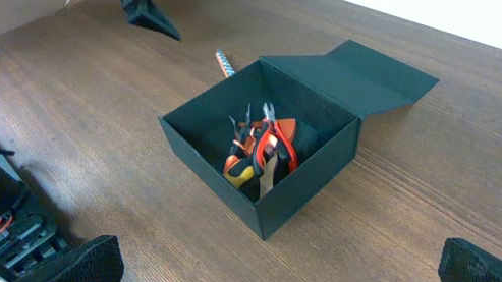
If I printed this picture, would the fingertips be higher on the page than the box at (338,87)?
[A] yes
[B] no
B
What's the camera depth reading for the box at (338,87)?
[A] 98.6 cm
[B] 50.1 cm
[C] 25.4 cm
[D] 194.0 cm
B
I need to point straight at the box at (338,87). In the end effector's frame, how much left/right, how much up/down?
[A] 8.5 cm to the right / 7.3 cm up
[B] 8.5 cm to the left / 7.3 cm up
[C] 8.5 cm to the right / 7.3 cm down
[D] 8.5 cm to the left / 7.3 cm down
C
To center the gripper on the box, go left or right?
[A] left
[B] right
B
